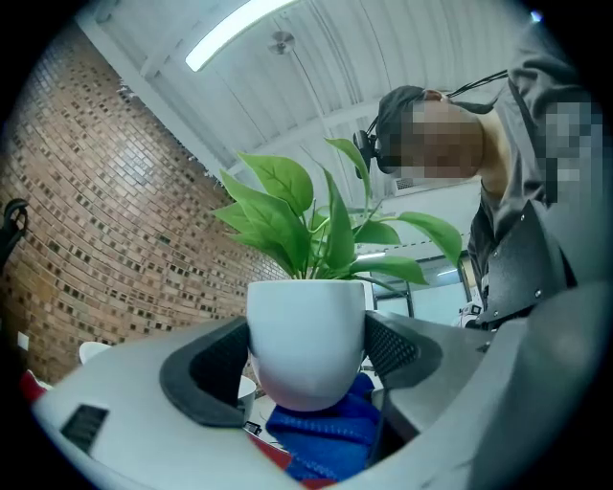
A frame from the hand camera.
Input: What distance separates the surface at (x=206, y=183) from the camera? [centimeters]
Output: 145.9 cm, roughly.
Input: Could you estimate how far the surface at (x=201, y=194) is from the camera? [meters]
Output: Approximately 1.388 m.
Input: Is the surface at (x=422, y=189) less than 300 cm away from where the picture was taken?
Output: yes
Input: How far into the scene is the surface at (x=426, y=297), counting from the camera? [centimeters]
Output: I'd estimate 341.8 cm.
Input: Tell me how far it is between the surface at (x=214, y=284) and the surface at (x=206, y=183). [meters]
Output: Straight line: 1.188 m.
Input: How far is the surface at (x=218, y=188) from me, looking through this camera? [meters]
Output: Its depth is about 1.630 m.
